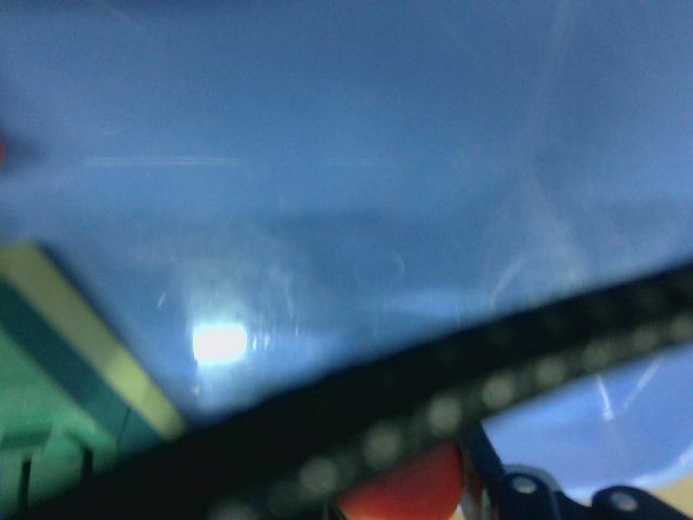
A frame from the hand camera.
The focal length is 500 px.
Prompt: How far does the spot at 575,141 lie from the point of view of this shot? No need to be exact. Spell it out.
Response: thirteen centimetres

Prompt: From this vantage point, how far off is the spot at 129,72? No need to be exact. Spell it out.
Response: eleven centimetres

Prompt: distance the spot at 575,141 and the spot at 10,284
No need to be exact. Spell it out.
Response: fifteen centimetres

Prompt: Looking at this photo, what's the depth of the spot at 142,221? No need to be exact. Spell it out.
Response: fourteen centimetres

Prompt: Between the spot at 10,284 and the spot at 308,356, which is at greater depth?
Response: the spot at 308,356

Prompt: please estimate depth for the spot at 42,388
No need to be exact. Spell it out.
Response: fourteen centimetres

